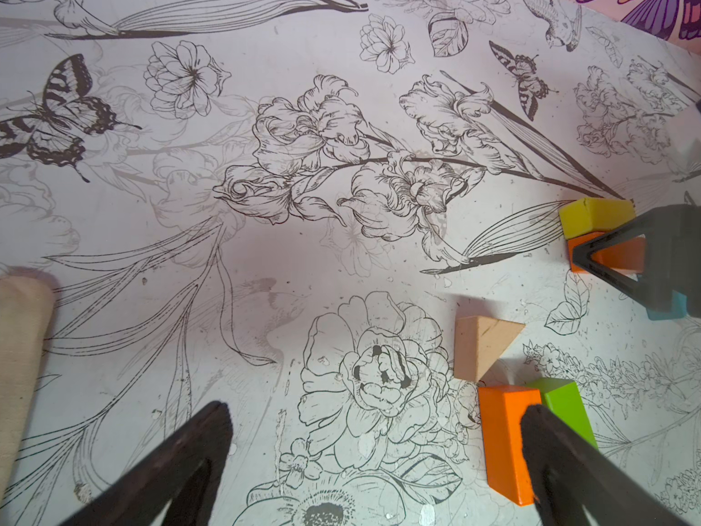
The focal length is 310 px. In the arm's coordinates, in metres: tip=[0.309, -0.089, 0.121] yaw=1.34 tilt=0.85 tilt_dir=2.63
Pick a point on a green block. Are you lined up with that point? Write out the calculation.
Green block: pixel (561, 397)
Where the gripper would land if lowered vertically: (326, 392)
Offset right in the image: about 0.156 m
Offset up in the image: about -0.005 m
Image right, in the arm's axes = (cos(yaw), sin(yaw)) = (cos(1.34), sin(1.34)) = (0.229, 0.973)
Image up, in the arm's axes = (-sin(yaw), cos(yaw)) = (-0.973, 0.229)
Move = offset right * image right + offset up * image up = 0.156 * (0.229, 0.973) + (-0.005) * (-0.973, 0.229) = (0.041, 0.151) m
Goal = tip + move = (0.309, -0.089) + (0.041, 0.151) = (0.350, 0.062) m
Length of the move = sqrt(0.041^2 + 0.151^2) = 0.156 m
Lined up (within 0.02 m)? 0.156 >= 0.02, so no
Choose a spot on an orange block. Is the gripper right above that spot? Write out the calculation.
Orange block: pixel (503, 402)
Where the gripper would land if lowered vertically: (326, 392)
Offset right in the image: about 0.111 m
Offset up in the image: about -0.007 m
Image right, in the arm's axes = (cos(yaw), sin(yaw)) = (cos(1.34), sin(1.34)) = (0.229, 0.973)
Image up, in the arm's axes = (-sin(yaw), cos(yaw)) = (-0.973, 0.229)
Move = offset right * image right + offset up * image up = 0.111 * (0.229, 0.973) + (-0.007) * (-0.973, 0.229) = (0.032, 0.106) m
Goal = tip + move = (0.309, -0.089) + (0.032, 0.106) = (0.341, 0.017) m
Length of the move = sqrt(0.032^2 + 0.106^2) = 0.111 m
Lined up (within 0.02 m)? 0.111 >= 0.02, so no
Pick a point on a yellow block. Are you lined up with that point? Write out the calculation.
Yellow block: pixel (591, 214)
Where the gripper would land if lowered vertically: (326, 392)
Offset right in the image: about 0.222 m
Offset up in the image: about 0.131 m
Image right, in the arm's axes = (cos(yaw), sin(yaw)) = (cos(1.34), sin(1.34)) = (0.229, 0.973)
Image up, in the arm's axes = (-sin(yaw), cos(yaw)) = (-0.973, 0.229)
Move = offset right * image right + offset up * image up = 0.222 * (0.229, 0.973) + 0.131 * (-0.973, 0.229) = (-0.077, 0.246) m
Goal = tip + move = (0.309, -0.089) + (-0.077, 0.246) = (0.232, 0.157) m
Length of the move = sqrt((-0.077)^2 + 0.246^2) = 0.258 m
Lined up (within 0.02 m)? 0.258 >= 0.02, so no
